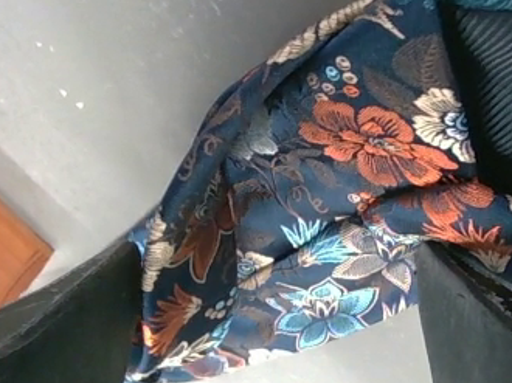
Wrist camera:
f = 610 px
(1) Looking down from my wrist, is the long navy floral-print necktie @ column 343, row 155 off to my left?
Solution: No
